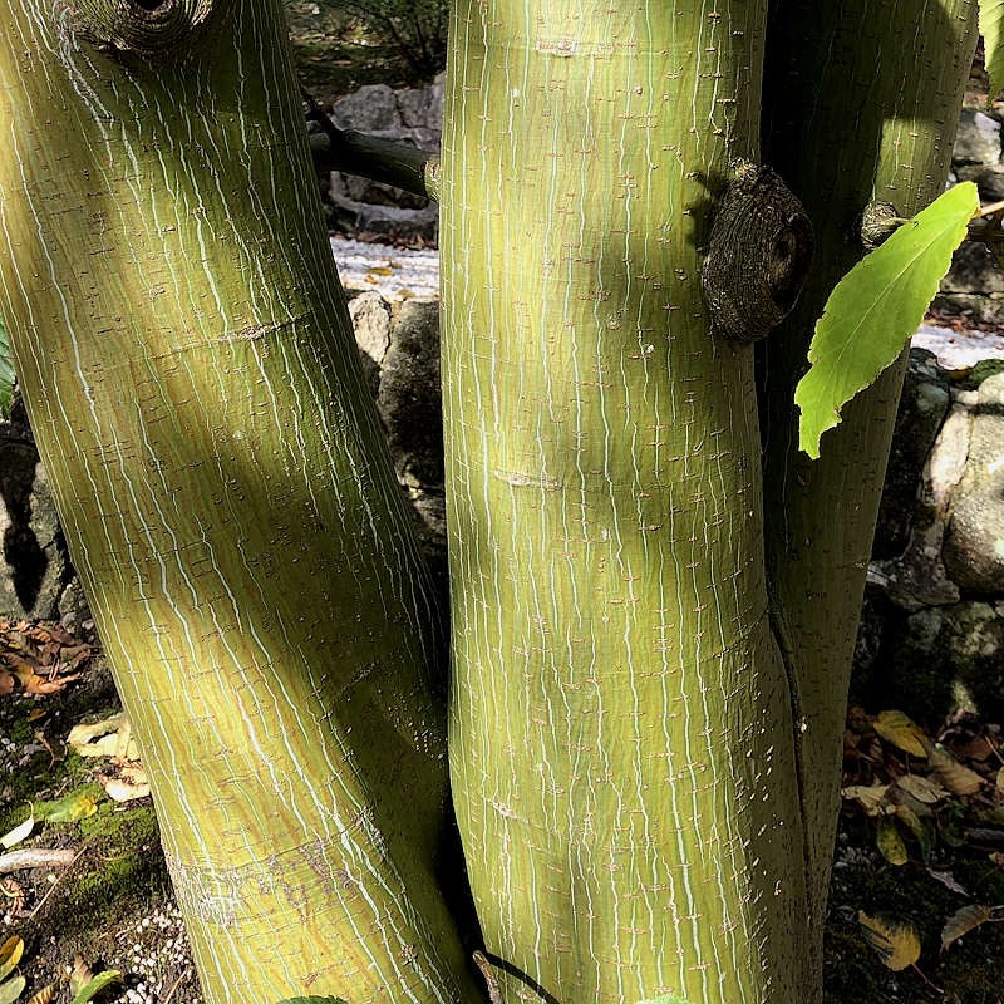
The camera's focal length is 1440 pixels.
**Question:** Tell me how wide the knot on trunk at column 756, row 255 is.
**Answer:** It measures about 4.3 centimetres.

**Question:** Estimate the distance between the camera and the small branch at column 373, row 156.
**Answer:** 74.9 centimetres, roughly.

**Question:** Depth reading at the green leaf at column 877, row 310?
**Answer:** 47.9 centimetres from the camera.

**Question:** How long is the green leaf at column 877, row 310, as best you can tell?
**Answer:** close to 10.4 centimetres

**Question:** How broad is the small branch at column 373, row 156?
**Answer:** It measures about 2.2 centimetres.

